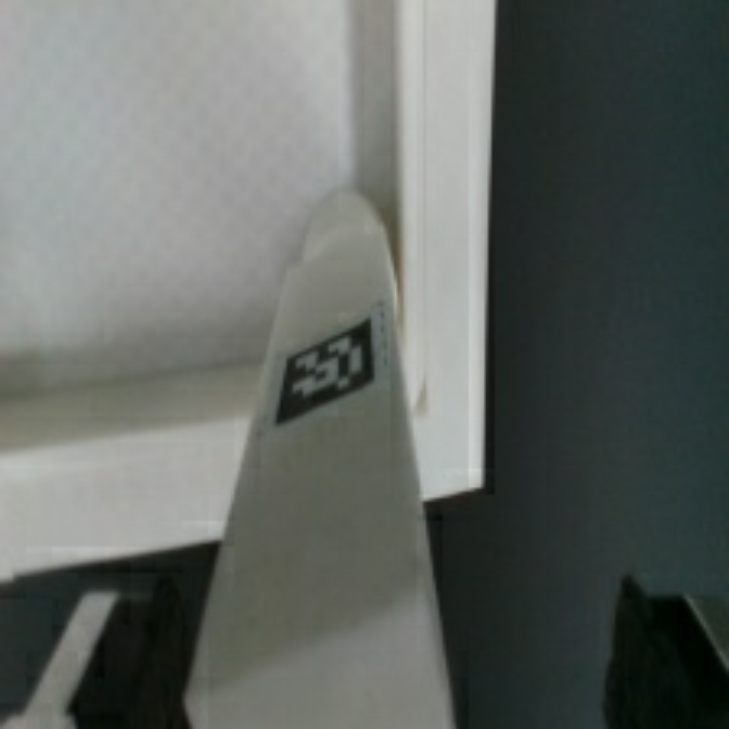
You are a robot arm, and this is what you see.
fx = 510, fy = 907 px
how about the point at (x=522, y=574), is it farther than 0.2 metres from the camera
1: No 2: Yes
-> 2
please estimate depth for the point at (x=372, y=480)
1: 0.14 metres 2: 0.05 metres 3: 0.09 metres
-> 3
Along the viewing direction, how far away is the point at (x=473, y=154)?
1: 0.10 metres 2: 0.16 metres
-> 2
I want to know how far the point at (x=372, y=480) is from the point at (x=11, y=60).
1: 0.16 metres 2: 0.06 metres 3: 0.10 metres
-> 1
